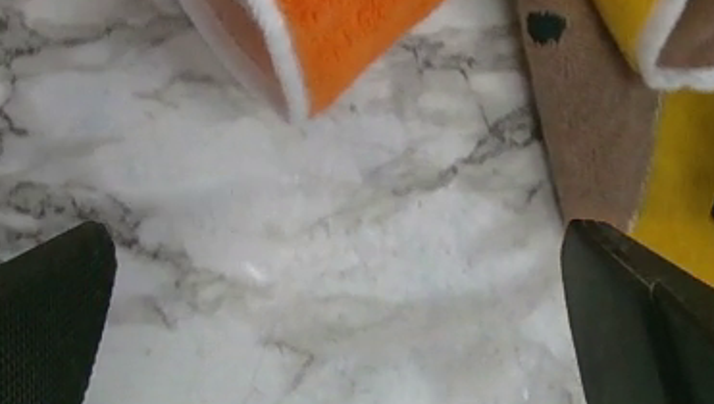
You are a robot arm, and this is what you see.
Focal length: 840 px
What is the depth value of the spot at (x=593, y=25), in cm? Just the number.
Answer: 22.0
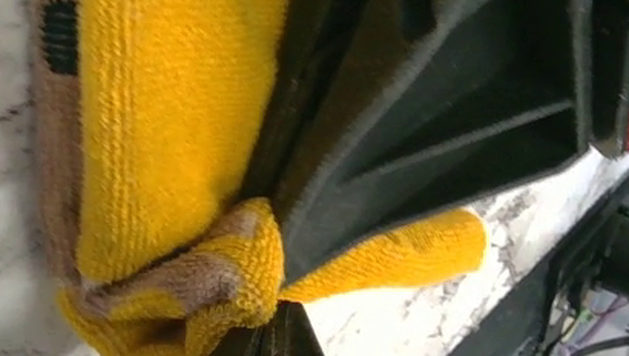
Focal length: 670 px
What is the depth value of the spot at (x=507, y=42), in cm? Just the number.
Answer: 13.1
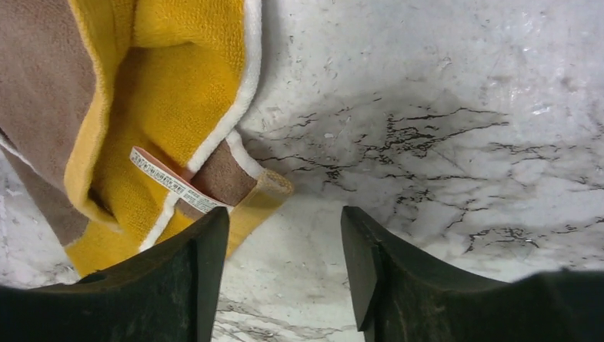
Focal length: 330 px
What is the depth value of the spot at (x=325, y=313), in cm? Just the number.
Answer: 19.2
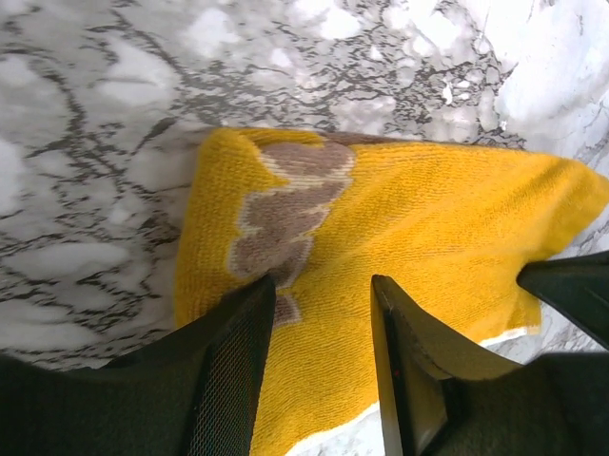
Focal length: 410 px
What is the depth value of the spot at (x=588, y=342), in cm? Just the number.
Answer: 46.0
